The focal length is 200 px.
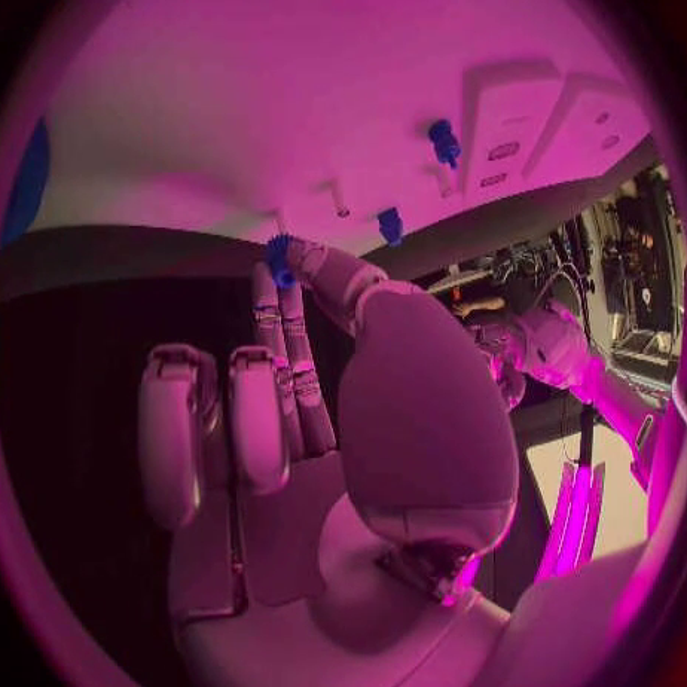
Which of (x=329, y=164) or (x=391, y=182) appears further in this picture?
(x=391, y=182)

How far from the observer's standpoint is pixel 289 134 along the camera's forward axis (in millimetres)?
70

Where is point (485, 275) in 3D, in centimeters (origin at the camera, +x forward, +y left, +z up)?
(128.4, -108.8, 40.8)

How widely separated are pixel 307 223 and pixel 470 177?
135mm

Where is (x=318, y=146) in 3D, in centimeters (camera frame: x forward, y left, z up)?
(8.2, 1.2, 7.9)

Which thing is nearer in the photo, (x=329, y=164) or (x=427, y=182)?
(x=329, y=164)

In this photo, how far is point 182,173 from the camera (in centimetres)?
6.1

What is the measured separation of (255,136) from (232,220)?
60 mm

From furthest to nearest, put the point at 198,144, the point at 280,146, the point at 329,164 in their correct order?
the point at 329,164
the point at 280,146
the point at 198,144

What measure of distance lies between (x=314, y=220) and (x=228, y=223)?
6.7 centimetres

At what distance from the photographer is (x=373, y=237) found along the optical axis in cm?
21.5

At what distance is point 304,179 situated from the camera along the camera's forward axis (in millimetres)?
102

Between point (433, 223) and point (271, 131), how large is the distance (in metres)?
0.213

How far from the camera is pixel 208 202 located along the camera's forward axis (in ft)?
0.287

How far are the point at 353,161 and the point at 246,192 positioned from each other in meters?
0.064

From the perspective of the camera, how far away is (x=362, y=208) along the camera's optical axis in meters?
0.152

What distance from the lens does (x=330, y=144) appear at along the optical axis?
8.3 centimetres

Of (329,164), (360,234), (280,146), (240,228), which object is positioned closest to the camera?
(280,146)

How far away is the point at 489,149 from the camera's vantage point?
85mm

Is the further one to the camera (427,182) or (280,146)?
(427,182)

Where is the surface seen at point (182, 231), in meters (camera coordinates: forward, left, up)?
(0.098, 0.106, 0.059)

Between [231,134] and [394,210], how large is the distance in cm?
14.2

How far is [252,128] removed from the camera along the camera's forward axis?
0.060 meters
